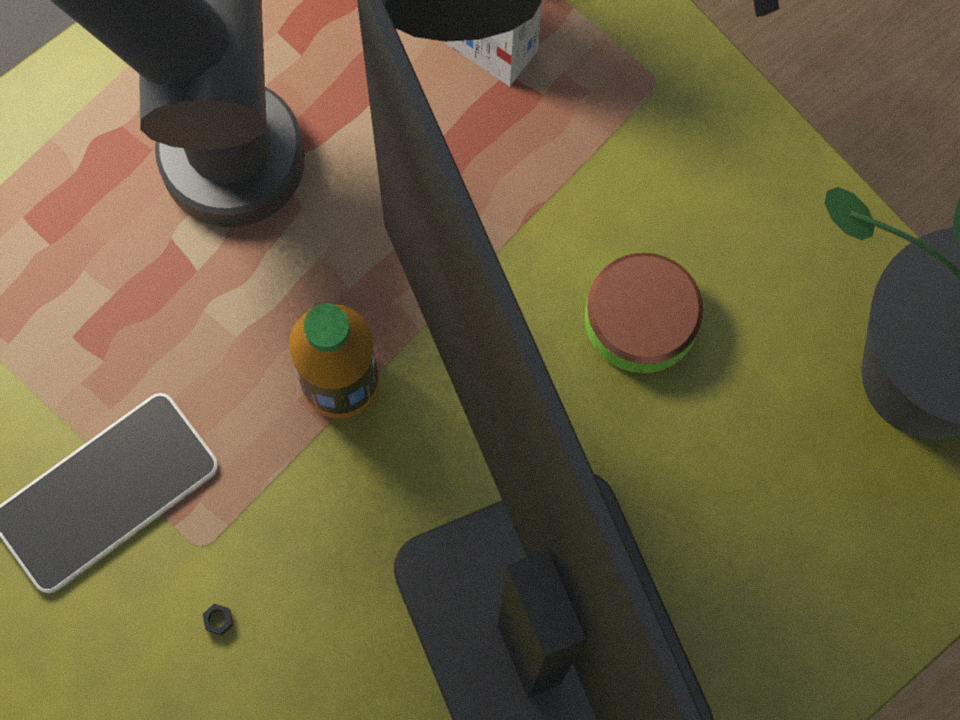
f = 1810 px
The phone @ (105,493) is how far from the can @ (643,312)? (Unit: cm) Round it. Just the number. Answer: 41
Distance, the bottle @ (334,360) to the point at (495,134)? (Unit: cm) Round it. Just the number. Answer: 27
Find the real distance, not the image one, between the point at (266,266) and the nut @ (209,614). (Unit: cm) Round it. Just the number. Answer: 26
